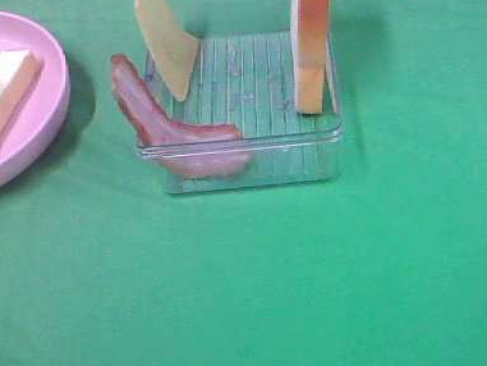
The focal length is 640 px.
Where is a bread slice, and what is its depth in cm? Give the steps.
Location: (306, 78)
Edges: (291, 39), (326, 42)
Size in the image = sqrt((326 - 291)**2 + (42 - 39)**2) = 35 px
Actual size ~ 2.4 cm
Distance from the camera = focal length * actual size / size in the image = 640 * 2.4 / 35 = 43.9 cm
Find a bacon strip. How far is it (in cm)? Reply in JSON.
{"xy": [155, 128], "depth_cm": 41.8}
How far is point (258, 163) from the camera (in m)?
0.434
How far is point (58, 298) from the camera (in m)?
0.394
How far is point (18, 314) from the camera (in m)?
0.388
